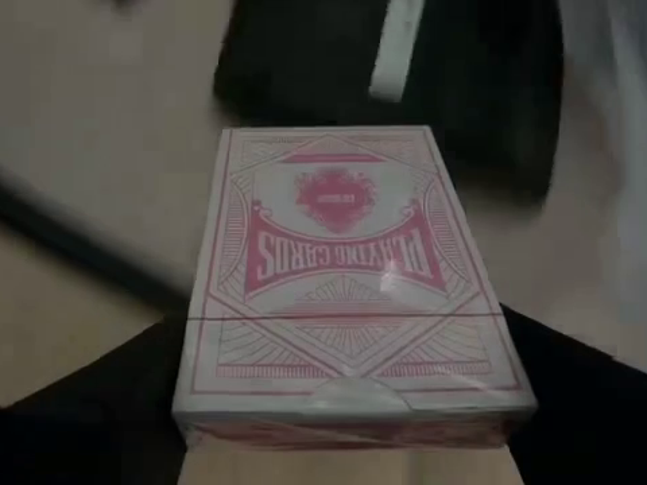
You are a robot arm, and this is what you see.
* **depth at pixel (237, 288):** 9 centimeters
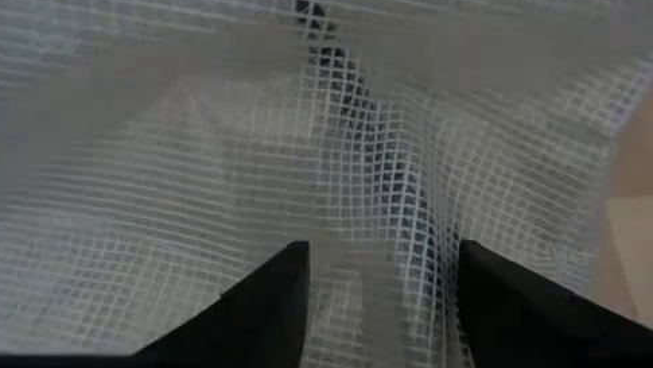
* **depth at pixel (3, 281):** 13 centimeters
